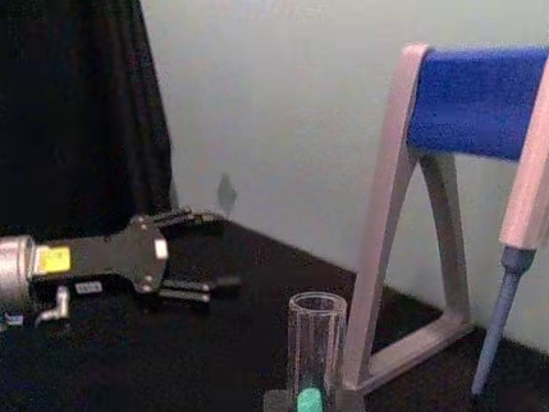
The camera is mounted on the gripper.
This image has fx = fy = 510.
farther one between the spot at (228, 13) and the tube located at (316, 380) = the spot at (228, 13)
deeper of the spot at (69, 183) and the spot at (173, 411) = the spot at (69, 183)
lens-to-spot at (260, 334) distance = 0.504m
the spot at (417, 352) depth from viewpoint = 0.439m
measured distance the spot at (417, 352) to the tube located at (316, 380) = 0.336m
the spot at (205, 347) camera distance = 0.486m
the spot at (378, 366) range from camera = 0.420m
